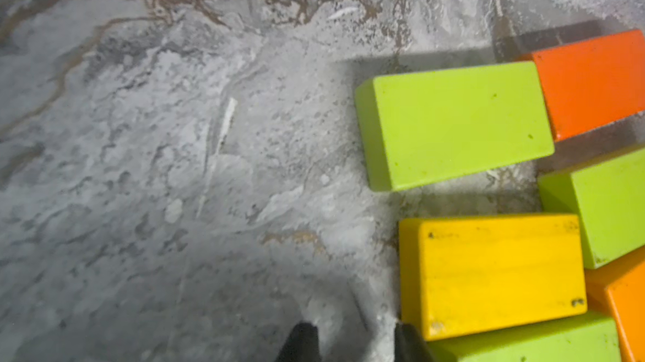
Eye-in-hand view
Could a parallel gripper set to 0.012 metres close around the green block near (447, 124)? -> no
